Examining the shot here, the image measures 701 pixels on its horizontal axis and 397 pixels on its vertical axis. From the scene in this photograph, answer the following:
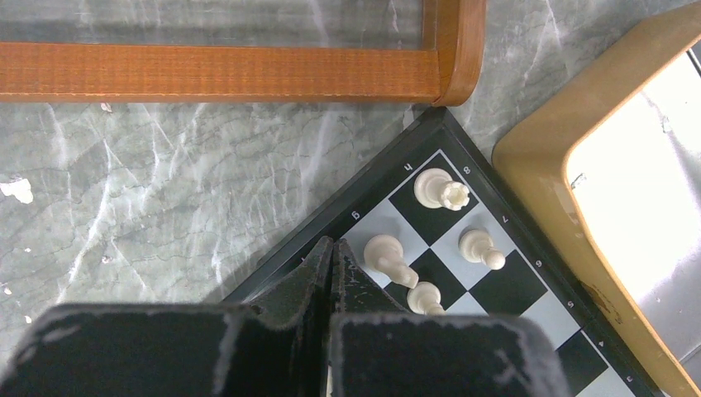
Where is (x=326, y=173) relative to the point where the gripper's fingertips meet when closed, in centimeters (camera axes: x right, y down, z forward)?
(-0.5, -3.1, 2.3)

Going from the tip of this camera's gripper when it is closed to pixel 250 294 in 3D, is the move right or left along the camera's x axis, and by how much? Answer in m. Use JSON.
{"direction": "left", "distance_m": 0.039}

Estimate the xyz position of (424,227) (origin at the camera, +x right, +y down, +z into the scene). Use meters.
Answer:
(0.035, 0.013, 0.167)

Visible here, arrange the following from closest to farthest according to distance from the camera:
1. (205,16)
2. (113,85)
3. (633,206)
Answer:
(113,85), (205,16), (633,206)

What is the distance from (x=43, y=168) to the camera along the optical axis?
0.155 meters

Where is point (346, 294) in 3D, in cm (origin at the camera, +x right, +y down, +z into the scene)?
(-0.1, 2.3, 8.6)

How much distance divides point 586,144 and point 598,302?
0.082 m

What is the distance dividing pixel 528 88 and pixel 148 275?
208mm

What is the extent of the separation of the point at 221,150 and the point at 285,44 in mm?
56

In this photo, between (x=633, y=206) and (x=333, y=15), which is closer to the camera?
(x=333, y=15)

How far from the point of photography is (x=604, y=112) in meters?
0.133

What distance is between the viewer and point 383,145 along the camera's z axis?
0.174 metres

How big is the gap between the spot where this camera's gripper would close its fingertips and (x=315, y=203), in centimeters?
3.2

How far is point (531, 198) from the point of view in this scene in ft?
0.539

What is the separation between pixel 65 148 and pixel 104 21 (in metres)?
0.057

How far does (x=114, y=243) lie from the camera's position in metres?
0.165

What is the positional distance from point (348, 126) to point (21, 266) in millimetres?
163

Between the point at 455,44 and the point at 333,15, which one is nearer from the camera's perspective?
the point at 455,44

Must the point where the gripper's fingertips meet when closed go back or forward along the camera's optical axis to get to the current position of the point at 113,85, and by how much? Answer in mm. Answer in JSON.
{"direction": "back", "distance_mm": 19}

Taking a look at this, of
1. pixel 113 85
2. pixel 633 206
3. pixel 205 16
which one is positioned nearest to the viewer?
pixel 113 85

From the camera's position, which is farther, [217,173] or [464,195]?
[217,173]

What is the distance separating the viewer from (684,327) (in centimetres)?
21.6

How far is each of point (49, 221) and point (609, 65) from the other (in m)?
0.265

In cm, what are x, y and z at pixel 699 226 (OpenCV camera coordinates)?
(20.1, 1.5, 20.3)

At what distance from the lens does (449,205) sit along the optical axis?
137 mm

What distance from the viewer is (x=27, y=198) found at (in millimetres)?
157

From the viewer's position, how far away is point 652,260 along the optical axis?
0.204 m
